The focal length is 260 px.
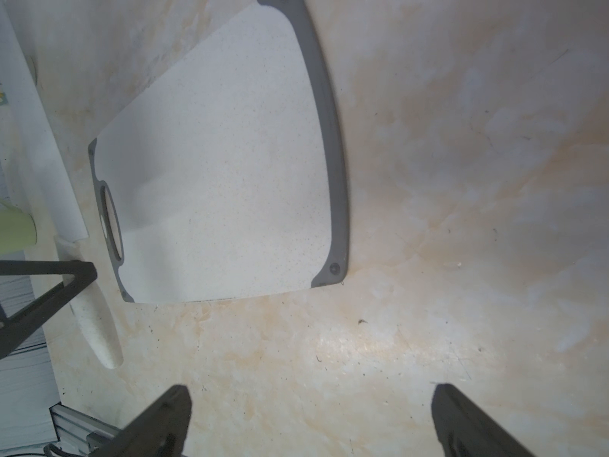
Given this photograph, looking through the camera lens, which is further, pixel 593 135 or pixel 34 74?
pixel 34 74

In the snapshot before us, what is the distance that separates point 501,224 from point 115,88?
1.253 feet

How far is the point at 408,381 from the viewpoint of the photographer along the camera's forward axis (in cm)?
16.7

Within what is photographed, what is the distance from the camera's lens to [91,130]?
335 mm

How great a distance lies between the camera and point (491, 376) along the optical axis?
142 mm

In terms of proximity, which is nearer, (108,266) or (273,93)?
(273,93)

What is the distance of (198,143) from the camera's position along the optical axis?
239 mm

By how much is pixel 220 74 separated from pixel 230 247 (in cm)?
13.5

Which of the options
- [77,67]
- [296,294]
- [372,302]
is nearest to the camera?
[372,302]

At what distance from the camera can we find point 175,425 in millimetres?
82

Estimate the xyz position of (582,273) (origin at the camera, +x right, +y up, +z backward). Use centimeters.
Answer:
(13.4, -2.0, -11.9)

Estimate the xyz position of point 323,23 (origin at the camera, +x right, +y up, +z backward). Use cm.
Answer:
(1.3, 12.3, -16.8)

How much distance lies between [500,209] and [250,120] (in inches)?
7.02

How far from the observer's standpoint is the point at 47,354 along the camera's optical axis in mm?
582

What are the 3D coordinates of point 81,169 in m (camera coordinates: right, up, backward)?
(-0.307, 0.075, -0.363)

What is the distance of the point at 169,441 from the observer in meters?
0.079

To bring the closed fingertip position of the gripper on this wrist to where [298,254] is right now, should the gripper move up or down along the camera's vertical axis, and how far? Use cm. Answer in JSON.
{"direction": "up", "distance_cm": 3.4}

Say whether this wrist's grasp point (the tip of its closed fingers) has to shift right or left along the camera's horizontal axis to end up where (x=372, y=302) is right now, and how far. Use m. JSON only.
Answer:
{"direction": "right", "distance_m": 0.044}

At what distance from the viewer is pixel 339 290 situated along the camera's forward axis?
18.6 cm

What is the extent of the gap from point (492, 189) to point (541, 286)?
5.2 centimetres

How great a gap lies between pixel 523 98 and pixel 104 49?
0.394 m

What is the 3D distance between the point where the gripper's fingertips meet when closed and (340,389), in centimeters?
12.3

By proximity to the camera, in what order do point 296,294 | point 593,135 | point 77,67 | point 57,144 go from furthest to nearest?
point 57,144 > point 77,67 > point 296,294 > point 593,135

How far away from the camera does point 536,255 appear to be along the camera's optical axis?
127 millimetres

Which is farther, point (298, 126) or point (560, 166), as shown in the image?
point (298, 126)

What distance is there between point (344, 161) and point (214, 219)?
0.135m

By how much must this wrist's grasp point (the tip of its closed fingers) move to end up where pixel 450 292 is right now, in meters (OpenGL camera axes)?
(0.084, 0.018, -0.055)
